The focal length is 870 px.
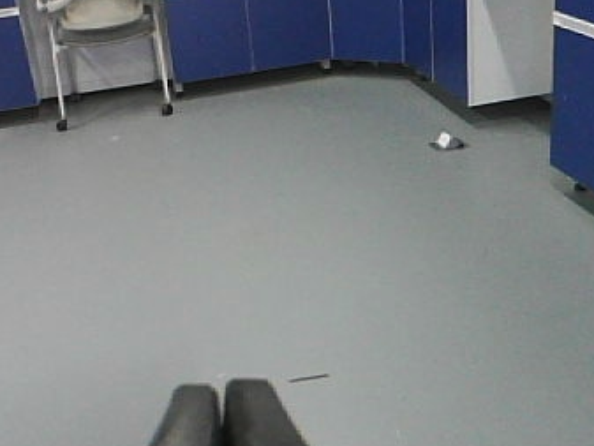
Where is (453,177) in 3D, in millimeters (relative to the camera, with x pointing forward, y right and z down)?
(2966, 523, -152)

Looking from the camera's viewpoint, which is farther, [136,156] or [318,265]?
[136,156]

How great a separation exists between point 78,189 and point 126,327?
1129 mm

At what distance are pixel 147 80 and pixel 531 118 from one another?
1.916m

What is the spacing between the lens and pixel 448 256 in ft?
7.969

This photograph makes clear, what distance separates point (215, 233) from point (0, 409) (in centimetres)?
98.2

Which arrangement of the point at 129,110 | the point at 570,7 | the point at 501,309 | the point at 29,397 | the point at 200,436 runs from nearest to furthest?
the point at 200,436 → the point at 29,397 → the point at 501,309 → the point at 570,7 → the point at 129,110

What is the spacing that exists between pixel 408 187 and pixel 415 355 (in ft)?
3.378

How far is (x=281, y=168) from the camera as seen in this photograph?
3.195m

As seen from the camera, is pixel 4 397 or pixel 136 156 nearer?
pixel 4 397

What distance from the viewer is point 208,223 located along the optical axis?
2786mm

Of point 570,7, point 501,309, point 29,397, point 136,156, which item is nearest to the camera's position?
point 29,397

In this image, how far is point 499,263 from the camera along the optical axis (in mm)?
2370

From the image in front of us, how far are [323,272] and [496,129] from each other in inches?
50.07

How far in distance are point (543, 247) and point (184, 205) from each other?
118.6cm

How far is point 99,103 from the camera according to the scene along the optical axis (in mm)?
4309

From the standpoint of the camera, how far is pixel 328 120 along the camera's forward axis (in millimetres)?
3594

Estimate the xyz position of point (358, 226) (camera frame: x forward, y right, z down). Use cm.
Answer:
(267.0, 18.7, 1.3)

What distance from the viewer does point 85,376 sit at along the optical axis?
2006 mm

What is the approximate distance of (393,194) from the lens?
112.88 inches

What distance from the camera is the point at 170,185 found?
10.266ft

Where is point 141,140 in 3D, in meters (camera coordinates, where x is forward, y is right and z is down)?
(3.679, -0.669, -0.355)

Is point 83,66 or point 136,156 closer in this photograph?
point 136,156
